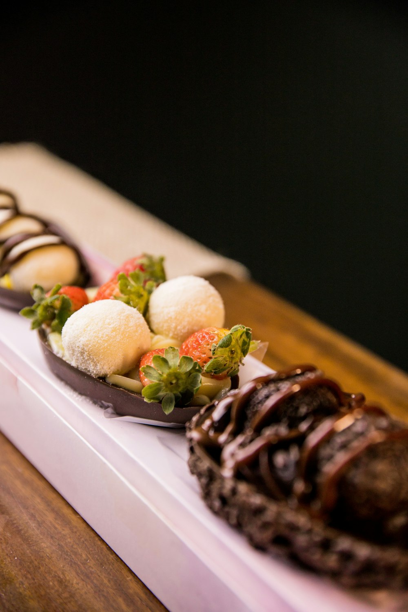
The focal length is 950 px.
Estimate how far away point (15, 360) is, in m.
0.41
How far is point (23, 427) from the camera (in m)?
0.40
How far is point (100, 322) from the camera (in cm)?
36.5
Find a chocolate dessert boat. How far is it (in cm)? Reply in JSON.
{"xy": [116, 393], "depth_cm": 36.6}
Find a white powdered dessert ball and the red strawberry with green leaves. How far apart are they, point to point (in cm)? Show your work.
White powdered dessert ball: pixel (105, 338), depth ≈ 36.4 cm
Red strawberry with green leaves: pixel (219, 349), depth ≈ 36.0 cm
Offset across the image ≈ 4.4 cm
Depth offset = 36.4 - 36.0 = 0.4 cm
Straight-line distance = sqrt(offset across the image^2 + depth offset^2) = sqrt(4.4^2 + 0.4^2) = 4.4 cm
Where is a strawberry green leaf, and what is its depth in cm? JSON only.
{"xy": [172, 379], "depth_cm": 35.3}
